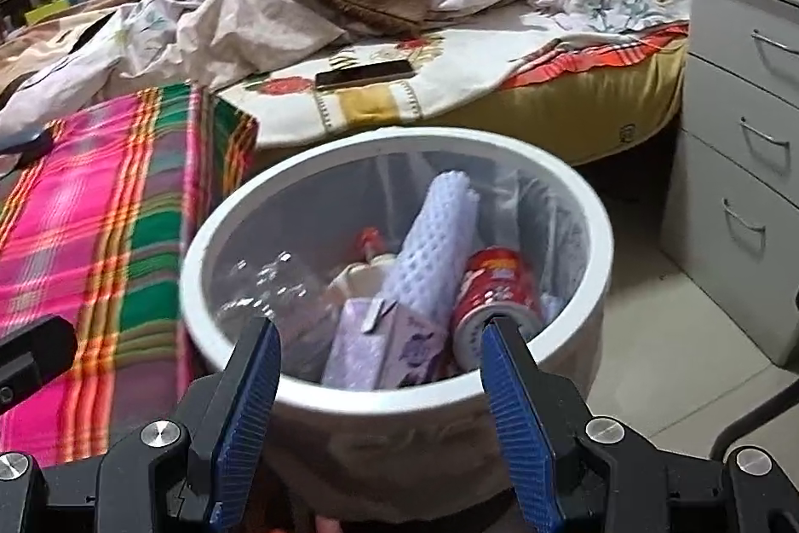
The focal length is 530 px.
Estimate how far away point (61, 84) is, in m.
0.706
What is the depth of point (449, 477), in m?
0.221
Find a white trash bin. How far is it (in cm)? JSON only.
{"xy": [217, 252], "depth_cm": 30.8}
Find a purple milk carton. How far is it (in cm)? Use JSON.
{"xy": [388, 350], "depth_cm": 24.8}
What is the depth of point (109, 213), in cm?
36.1
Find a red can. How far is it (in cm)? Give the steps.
Position in the image: (498, 290)
Edges: (451, 316), (536, 294)
Span in pixels = √((536 − 451)² + (316 − 294)²) = 88 px
Real span ≈ 4.7 cm
Distance = focal length × real span / span in pixels = 530 × 4.7 / 88 = 28.3 cm
